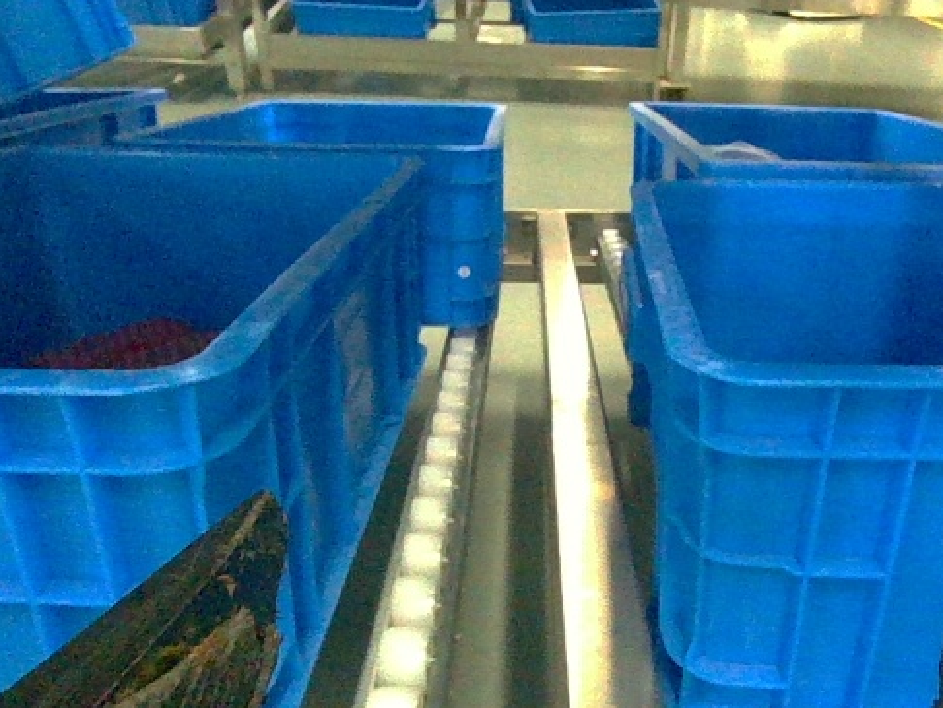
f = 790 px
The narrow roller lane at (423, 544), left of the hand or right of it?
left
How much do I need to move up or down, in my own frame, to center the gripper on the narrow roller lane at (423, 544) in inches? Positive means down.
+9.8
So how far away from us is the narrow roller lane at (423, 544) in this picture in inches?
17.3
